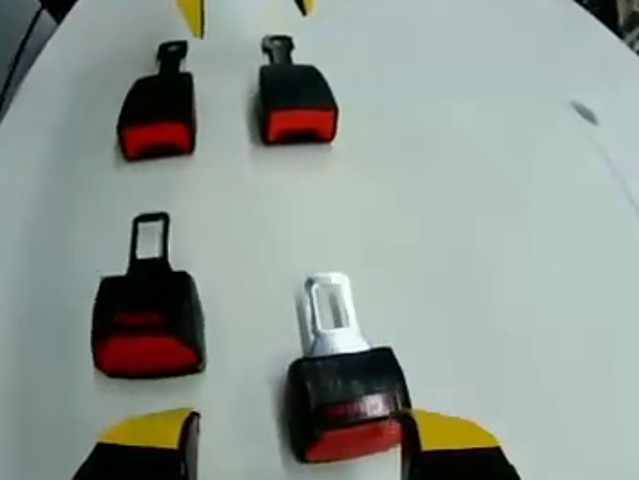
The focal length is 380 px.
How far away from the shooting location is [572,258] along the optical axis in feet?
0.80

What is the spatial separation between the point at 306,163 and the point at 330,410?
16.1cm

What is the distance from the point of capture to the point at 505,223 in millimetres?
249

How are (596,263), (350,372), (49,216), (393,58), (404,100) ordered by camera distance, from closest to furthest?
(350,372)
(49,216)
(596,263)
(404,100)
(393,58)

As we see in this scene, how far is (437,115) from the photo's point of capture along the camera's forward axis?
0.30 m

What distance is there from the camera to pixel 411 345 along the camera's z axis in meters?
0.19

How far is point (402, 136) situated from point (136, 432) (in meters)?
0.26

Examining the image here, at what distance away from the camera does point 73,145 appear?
0.771 feet

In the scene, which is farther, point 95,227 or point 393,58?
point 393,58

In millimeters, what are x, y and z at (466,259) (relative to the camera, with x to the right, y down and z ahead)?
(91, 13, 227)

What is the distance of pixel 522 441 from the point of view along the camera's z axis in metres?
0.17

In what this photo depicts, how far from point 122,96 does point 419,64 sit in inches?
10.98

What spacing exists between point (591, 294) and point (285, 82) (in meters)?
0.27

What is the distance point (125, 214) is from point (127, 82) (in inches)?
5.81

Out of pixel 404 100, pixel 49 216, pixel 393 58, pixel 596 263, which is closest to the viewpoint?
pixel 49 216

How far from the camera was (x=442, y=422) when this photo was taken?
0.09m

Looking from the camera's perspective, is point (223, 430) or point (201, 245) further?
point (201, 245)

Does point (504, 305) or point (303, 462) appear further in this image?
point (504, 305)

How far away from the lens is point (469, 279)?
220 mm

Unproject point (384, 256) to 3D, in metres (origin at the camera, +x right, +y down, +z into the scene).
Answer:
(0.038, 0.009, 0.220)

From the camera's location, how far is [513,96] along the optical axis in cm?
34.9

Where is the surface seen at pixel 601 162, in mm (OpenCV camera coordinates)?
(302, -79, 321)

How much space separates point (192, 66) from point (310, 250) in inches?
8.17
